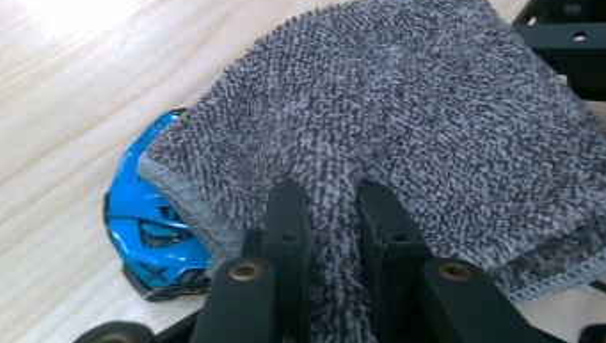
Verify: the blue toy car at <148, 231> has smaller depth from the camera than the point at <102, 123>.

yes

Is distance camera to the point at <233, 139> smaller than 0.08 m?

no

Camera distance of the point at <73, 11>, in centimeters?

about 18.3 cm

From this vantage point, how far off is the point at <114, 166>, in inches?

about 6.2 in

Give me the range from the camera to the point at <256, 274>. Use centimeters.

about 6.8 cm

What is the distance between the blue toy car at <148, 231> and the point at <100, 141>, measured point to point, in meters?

about 0.055 m

